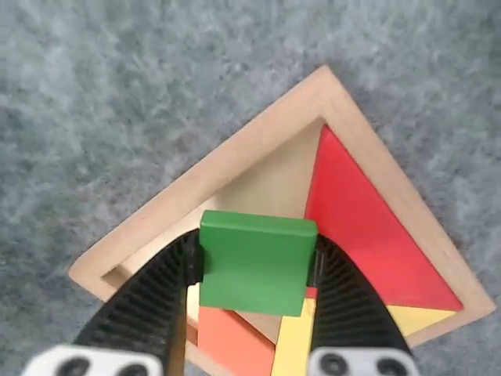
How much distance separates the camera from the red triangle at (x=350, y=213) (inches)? 4.9 inches
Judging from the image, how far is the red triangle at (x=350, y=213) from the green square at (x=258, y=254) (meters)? 0.035 meters
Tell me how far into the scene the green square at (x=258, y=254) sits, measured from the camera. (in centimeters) 11.6 centimeters
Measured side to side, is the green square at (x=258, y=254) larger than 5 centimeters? nope
